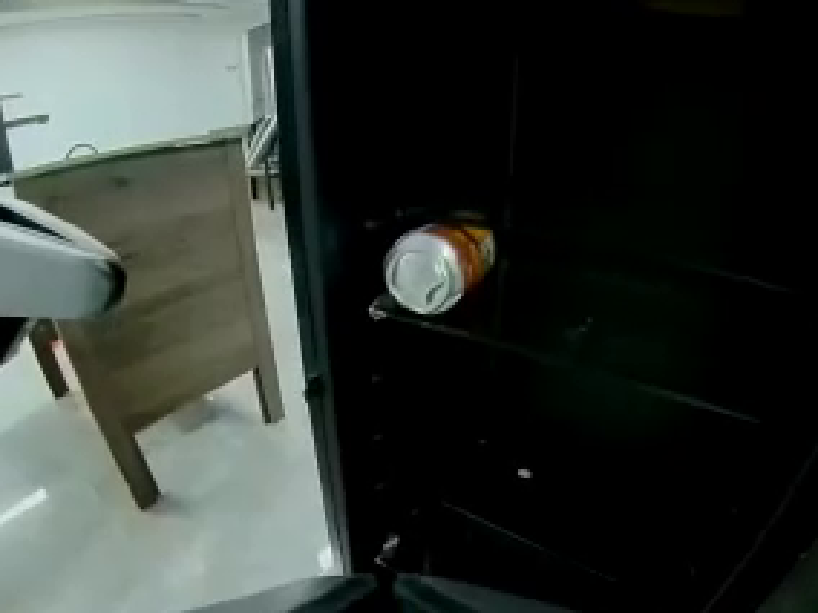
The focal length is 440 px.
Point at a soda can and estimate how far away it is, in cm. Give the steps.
Location: (433, 266)
Edge pixels: (439, 223), (439, 315)
Size in the image = 315 − 223 = 92 px
Physical size ≈ 6.4 cm
Distance from the camera = focal length × physical size ÷ size in the image = 440 × 6.4 ÷ 92 = 30.6 cm
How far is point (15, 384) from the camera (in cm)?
144.7
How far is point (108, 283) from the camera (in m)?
0.131
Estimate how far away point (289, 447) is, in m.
1.132
